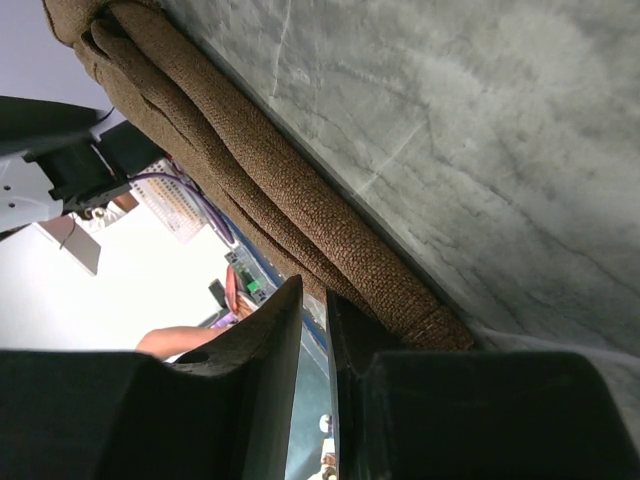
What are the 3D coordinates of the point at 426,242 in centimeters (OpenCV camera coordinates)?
(2.1, 0.1, 8.2)

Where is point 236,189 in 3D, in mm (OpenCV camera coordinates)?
(-29, -15, 124)

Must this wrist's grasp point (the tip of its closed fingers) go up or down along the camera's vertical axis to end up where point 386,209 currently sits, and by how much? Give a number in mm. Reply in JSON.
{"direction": "up", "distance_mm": 25}

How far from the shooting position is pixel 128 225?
8.219ft

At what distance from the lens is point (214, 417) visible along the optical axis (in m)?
0.05

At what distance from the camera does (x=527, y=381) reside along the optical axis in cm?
3.2

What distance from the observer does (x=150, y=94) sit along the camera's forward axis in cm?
14.0

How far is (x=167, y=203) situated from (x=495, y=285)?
3.485 feet

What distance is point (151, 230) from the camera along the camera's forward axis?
8.296 feet

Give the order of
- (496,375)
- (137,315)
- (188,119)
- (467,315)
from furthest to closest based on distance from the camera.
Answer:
(137,315) > (188,119) > (467,315) > (496,375)

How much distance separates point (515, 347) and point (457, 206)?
0.03 meters

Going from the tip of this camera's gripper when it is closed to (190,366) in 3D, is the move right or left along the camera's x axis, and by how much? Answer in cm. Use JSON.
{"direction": "left", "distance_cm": 1.9}

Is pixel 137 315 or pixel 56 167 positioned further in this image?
pixel 137 315

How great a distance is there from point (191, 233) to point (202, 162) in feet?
3.28

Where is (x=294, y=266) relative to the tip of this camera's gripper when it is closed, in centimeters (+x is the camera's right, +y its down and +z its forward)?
(-0.5, -0.9, -2.2)

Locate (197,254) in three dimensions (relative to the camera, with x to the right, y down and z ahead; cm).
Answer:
(-86.0, 11.0, 259.1)

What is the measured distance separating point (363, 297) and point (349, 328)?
12 mm

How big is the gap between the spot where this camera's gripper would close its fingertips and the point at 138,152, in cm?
41.9

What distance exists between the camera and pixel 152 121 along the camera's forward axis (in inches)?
6.32

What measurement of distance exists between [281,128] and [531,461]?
0.10 metres

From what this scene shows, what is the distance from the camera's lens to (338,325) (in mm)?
96

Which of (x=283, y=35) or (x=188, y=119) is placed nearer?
(x=283, y=35)

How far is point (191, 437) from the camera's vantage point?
4.5 centimetres

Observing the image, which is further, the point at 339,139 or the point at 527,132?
the point at 339,139

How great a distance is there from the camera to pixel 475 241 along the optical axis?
6.7 centimetres

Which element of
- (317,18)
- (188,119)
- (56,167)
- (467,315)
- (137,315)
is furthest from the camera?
(137,315)

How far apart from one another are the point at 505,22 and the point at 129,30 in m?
0.15
